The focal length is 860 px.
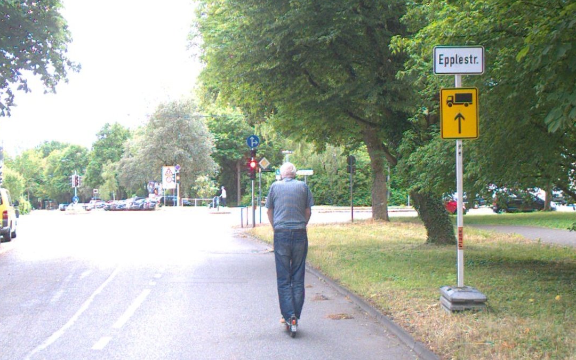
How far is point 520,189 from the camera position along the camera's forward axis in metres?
14.5

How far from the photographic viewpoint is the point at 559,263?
15928 mm

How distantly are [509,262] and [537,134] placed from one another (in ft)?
12.5

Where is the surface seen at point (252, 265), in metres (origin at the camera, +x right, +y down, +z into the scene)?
(-0.84, 1.88, 19.81)

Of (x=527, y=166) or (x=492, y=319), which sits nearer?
(x=492, y=319)

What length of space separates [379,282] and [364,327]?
3427mm

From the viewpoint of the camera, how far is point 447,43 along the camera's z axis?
1200 centimetres

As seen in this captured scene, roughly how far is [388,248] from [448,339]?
1222cm

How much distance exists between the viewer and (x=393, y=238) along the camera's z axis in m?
23.5

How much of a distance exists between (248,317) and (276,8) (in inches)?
368

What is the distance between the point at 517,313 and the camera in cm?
974

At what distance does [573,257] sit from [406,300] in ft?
22.2

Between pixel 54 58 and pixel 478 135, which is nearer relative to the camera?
pixel 478 135

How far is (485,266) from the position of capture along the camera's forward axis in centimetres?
1575

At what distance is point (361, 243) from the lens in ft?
72.6

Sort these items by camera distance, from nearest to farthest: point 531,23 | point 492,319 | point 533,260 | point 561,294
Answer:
point 492,319 < point 561,294 < point 531,23 < point 533,260

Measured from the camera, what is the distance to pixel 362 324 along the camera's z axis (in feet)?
35.2

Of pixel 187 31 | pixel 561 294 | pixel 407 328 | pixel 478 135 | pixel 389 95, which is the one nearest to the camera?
pixel 407 328

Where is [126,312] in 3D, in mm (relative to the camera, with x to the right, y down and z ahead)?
(-2164, 1697, 11425)

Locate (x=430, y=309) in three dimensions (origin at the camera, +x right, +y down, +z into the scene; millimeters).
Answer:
(1723, 1497, 10516)

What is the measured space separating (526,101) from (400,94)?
8372 millimetres

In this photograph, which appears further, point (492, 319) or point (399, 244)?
point (399, 244)

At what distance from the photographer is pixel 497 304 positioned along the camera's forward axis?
34.8ft
